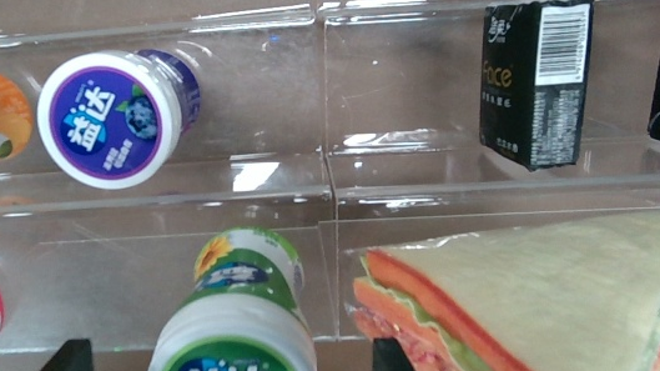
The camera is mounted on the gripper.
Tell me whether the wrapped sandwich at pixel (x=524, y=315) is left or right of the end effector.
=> right
